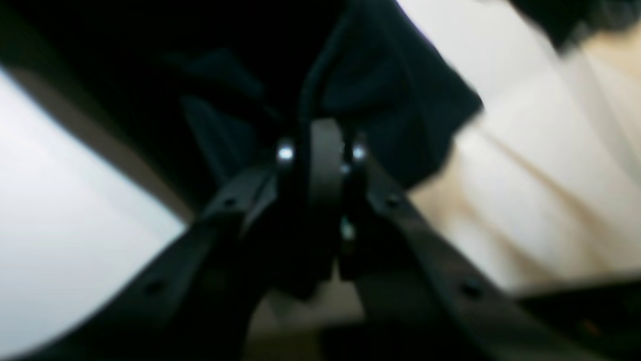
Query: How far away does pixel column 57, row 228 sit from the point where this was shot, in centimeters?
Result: 14.5
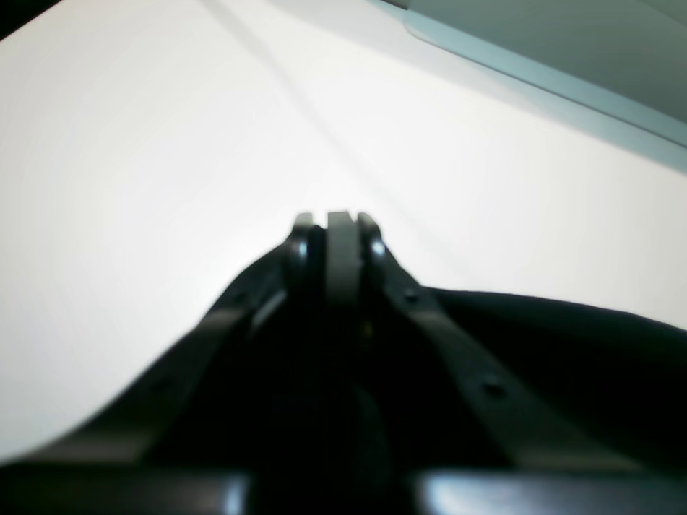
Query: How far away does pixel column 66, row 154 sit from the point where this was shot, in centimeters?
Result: 29.0
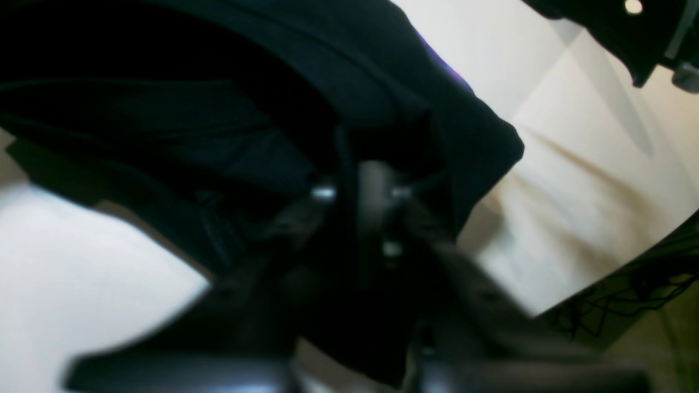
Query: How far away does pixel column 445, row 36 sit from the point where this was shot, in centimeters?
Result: 34.3
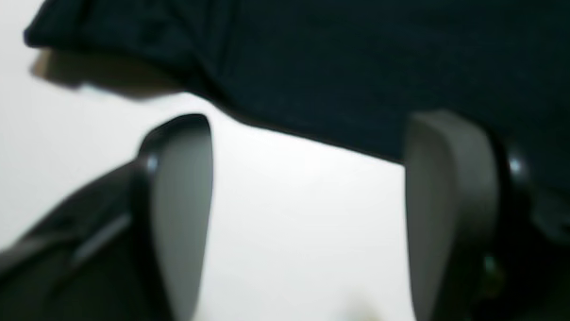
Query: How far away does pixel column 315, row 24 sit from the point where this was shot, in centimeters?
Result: 18.5
